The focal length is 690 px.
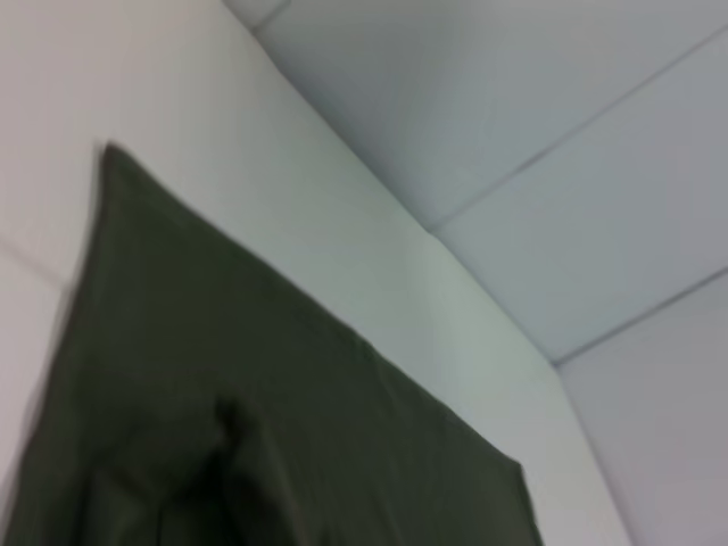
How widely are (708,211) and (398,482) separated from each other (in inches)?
30.44

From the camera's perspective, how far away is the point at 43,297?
31.5cm

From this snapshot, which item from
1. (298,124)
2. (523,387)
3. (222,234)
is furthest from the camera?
(523,387)

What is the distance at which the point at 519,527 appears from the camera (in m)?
0.622

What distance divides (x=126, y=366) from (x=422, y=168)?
673 mm

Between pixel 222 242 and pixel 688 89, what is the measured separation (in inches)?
28.37

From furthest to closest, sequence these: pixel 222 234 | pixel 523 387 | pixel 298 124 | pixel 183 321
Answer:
pixel 523 387 > pixel 298 124 > pixel 222 234 > pixel 183 321

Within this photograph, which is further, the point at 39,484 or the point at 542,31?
the point at 542,31

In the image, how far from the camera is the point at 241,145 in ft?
1.997

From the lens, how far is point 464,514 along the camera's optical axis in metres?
0.544

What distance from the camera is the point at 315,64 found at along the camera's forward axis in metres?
0.848

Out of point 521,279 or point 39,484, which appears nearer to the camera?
point 39,484

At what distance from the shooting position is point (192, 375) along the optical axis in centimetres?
36.5

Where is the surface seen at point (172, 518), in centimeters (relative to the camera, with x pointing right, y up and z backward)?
(-7.7, -10.2, -29.5)

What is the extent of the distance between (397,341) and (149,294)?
1.030 ft

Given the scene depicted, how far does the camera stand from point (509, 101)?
35.31 inches

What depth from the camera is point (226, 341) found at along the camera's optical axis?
0.410 m

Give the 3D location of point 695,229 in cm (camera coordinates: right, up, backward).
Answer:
(51.0, 7.3, -105.2)

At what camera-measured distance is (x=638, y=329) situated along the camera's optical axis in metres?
1.145

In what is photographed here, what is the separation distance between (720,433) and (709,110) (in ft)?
1.466

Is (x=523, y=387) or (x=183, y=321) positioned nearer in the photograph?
(x=183, y=321)

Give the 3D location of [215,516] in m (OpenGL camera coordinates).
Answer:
(-0.063, -0.108, -0.315)

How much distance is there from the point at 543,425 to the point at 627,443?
0.224 m
